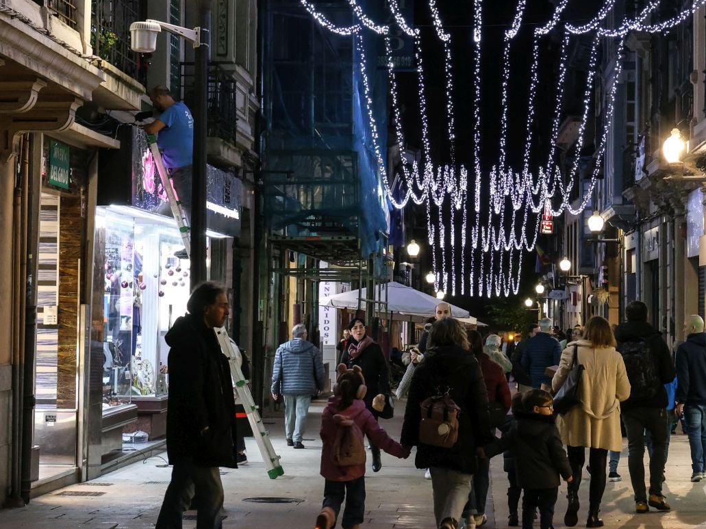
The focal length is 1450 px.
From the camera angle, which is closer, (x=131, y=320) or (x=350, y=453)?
(x=350, y=453)

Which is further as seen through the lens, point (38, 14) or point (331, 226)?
point (331, 226)

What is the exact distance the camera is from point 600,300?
33.5 m

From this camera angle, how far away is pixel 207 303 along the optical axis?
988 centimetres

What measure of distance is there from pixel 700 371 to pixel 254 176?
14226 mm

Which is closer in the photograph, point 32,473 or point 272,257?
point 32,473

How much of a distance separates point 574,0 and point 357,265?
24338 mm

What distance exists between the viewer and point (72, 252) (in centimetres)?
1673

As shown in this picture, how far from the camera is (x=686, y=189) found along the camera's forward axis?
30357 mm

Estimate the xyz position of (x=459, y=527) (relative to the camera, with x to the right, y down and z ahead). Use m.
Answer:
(0.95, 2.34, 12.96)

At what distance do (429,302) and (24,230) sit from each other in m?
21.2

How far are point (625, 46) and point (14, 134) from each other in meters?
29.4

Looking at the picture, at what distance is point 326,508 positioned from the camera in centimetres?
1134

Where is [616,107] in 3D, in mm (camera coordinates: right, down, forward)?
(7960, -4758, 43179)

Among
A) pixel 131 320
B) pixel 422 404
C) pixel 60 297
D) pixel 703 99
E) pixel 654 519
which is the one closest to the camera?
pixel 422 404

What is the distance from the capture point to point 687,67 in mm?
30126

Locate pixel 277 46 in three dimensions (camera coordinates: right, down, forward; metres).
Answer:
(-1.66, -4.81, 32.06)

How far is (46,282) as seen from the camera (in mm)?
16577

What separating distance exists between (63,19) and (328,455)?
5.74m

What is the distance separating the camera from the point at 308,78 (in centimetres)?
3233

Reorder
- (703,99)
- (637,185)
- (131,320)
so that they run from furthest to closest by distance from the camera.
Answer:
1. (637,185)
2. (703,99)
3. (131,320)

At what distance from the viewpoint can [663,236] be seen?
3460 cm

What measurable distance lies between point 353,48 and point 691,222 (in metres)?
8.84
